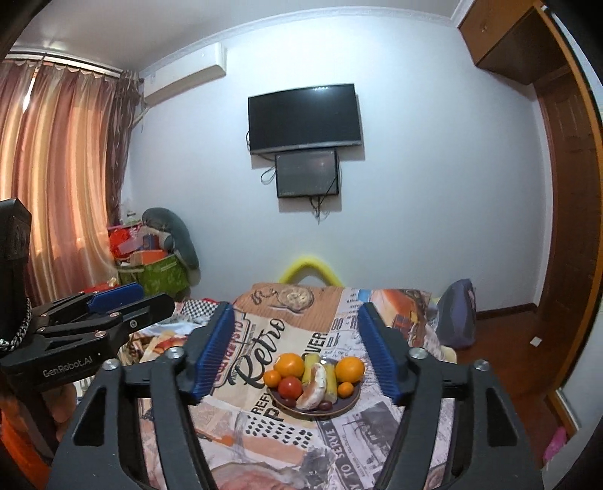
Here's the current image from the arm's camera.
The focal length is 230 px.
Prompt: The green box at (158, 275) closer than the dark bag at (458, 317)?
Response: no

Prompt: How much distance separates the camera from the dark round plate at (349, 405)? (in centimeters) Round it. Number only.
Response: 36

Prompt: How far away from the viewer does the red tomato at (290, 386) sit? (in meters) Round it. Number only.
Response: 0.39

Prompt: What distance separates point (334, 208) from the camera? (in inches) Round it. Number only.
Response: 58

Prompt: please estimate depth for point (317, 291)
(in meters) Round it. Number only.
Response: 0.85

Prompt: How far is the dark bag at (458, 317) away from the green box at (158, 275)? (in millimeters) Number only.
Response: 2033

